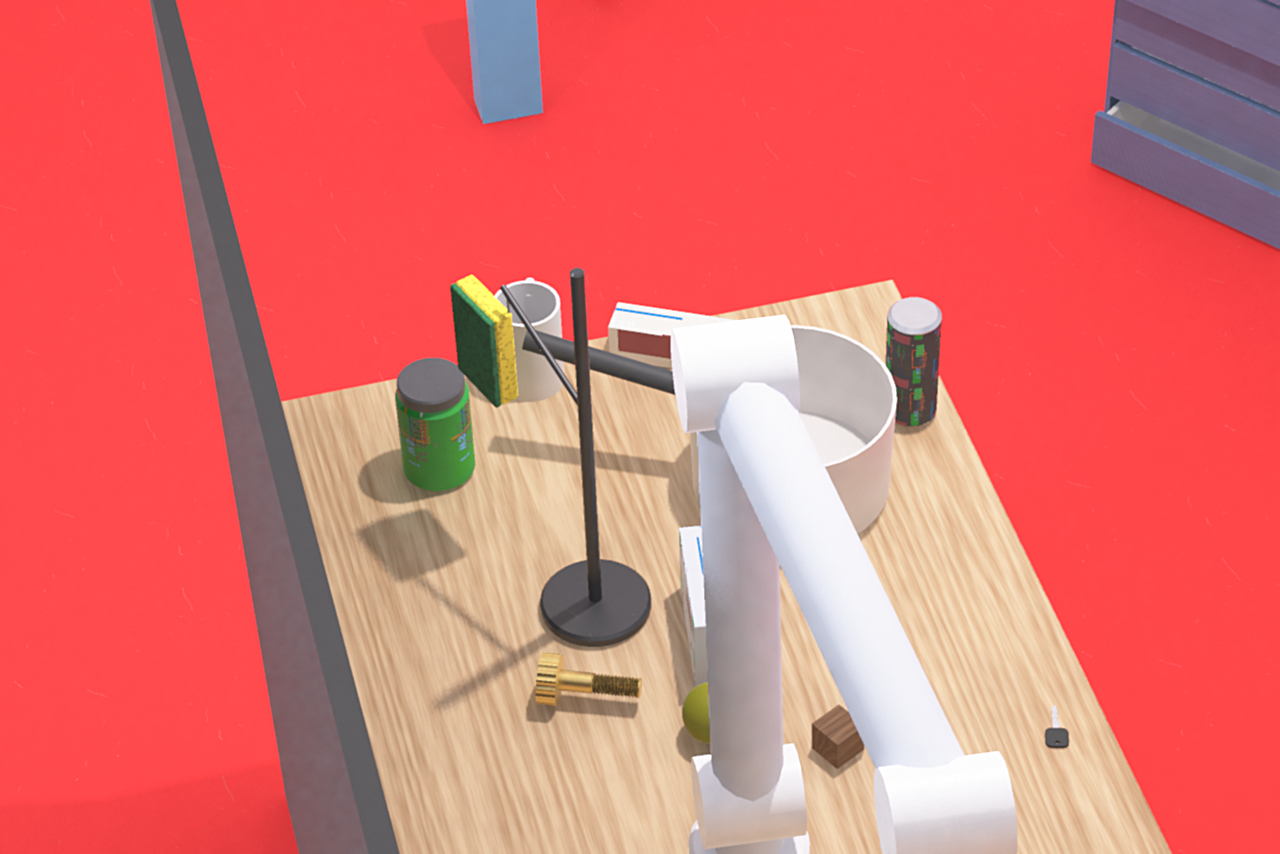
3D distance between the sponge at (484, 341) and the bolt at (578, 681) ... 32 centimetres.
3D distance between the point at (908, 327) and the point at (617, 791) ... 56 centimetres.
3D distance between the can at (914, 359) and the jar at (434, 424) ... 47 centimetres.
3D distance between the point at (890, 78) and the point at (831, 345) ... 153 centimetres.
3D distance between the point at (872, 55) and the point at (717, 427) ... 229 centimetres.
